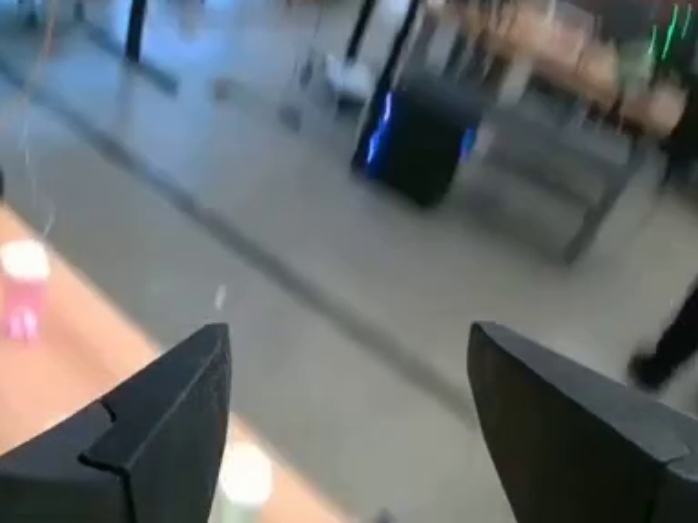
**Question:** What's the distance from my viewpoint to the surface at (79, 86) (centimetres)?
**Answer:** 274

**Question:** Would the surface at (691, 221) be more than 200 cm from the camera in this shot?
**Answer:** yes

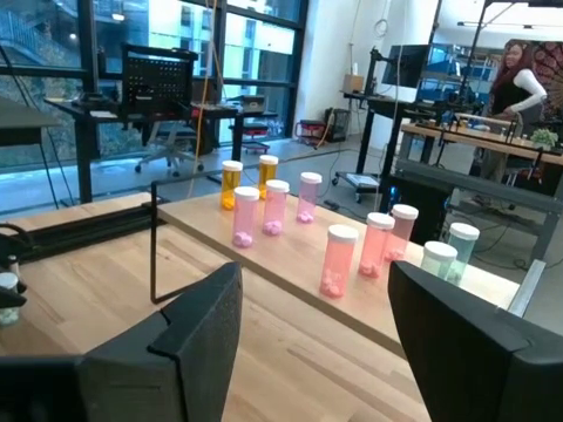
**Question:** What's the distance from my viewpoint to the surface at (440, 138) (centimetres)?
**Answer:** 293

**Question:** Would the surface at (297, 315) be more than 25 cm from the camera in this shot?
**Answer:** yes

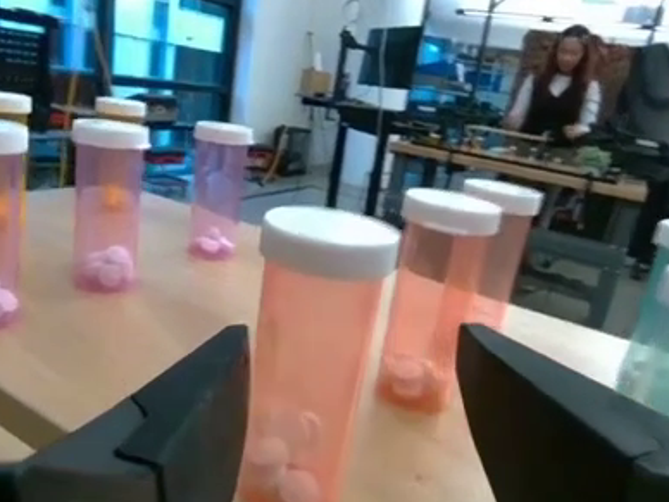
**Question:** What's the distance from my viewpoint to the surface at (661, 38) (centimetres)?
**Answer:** 401

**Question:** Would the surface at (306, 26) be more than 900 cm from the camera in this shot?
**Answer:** no

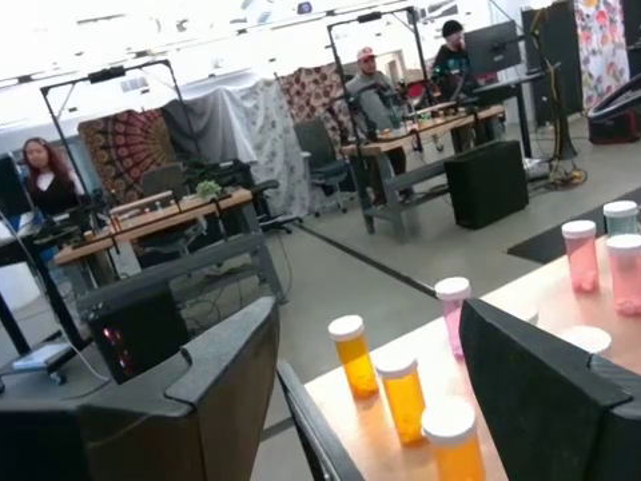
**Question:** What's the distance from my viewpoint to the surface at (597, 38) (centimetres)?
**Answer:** 457

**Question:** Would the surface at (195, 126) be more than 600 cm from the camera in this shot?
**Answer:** no

